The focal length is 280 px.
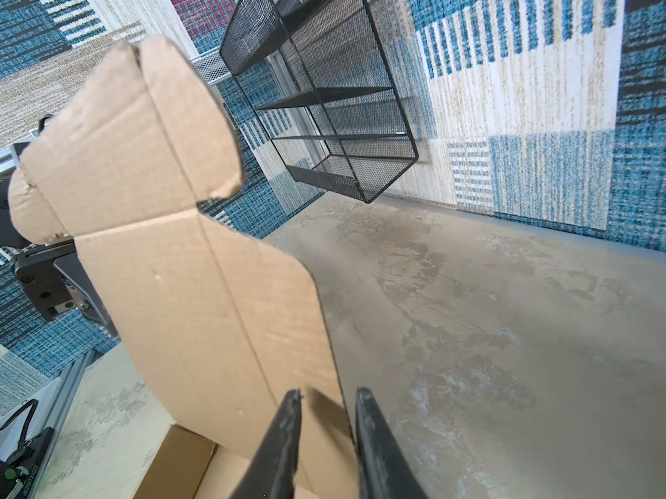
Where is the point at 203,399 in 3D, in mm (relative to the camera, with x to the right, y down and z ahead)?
(-83, 90, 179)

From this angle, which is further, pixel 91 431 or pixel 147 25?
pixel 147 25

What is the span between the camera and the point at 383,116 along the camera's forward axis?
50.5cm

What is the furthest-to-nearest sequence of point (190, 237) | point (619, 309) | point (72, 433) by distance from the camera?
point (72, 433), point (619, 309), point (190, 237)

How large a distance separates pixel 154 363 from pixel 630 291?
1.318 feet

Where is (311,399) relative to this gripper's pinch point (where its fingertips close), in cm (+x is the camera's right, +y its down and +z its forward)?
(-0.5, 0.2, 0.8)

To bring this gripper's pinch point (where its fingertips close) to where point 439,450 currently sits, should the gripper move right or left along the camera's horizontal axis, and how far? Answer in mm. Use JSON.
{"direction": "right", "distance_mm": 88}

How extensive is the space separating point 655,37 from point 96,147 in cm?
38.9

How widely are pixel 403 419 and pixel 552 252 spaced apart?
244 mm

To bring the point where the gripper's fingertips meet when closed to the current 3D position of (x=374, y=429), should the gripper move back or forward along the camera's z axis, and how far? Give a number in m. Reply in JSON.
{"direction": "back", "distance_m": 0.021}

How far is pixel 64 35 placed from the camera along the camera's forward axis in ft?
1.715

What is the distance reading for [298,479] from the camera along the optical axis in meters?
0.142

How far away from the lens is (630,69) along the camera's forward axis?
0.246m

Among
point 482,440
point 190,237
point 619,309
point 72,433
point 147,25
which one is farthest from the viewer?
point 147,25

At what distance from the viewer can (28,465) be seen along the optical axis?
0.426 meters

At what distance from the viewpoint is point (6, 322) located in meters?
0.589

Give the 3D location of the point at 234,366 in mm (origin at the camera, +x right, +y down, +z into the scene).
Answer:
(-46, 51, 131)

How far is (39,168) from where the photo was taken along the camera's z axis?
15.2 cm

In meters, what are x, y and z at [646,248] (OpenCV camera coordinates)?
(0.333, -0.002, 0.304)

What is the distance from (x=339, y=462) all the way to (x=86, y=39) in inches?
31.39

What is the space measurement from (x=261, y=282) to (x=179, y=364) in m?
0.122

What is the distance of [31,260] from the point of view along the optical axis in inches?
8.95

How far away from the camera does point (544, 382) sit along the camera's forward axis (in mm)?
234

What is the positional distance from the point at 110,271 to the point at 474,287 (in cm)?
34.3

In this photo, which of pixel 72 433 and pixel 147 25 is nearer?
pixel 72 433

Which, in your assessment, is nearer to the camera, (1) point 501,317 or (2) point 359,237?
(1) point 501,317

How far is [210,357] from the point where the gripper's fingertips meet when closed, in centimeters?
7.6
